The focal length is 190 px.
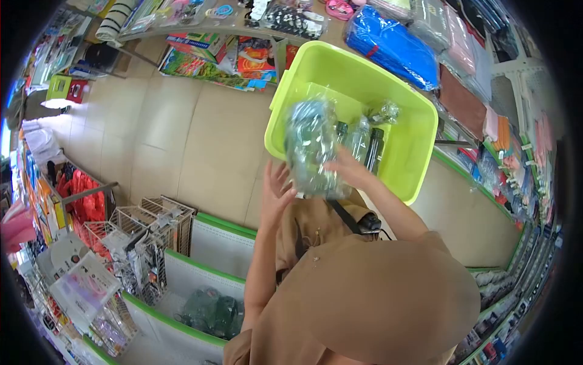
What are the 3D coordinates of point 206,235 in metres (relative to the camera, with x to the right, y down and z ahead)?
(-0.535, 0.365, 1.178)

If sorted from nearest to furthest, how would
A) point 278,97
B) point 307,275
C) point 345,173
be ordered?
point 307,275
point 345,173
point 278,97

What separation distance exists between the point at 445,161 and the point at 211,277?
165.2 centimetres

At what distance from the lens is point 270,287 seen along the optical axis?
366 mm

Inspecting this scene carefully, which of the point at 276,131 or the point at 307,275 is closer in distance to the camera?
the point at 307,275

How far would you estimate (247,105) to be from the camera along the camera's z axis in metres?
1.182

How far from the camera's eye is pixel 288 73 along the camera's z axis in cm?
46.1

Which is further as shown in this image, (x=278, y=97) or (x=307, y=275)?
(x=278, y=97)

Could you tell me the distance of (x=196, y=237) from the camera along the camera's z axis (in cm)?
117.5

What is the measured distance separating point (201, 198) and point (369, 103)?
1.237 metres

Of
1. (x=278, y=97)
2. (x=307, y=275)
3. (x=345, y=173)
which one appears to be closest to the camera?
(x=307, y=275)

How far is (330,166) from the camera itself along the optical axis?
34.8 centimetres

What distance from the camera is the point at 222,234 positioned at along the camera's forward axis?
118.7 centimetres

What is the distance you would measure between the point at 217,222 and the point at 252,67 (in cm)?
104.7

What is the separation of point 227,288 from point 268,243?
685 mm

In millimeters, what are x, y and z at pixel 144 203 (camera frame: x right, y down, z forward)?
(-1016, 145, 1075)

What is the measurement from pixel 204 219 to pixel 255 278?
3.146 ft

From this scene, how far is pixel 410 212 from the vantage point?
319 millimetres

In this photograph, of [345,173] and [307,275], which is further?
[345,173]

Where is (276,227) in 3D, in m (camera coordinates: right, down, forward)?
(-0.015, 0.091, 0.380)

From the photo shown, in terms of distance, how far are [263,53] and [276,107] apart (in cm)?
74.1

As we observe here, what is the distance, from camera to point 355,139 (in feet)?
2.393

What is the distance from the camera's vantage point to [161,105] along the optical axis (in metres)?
1.193
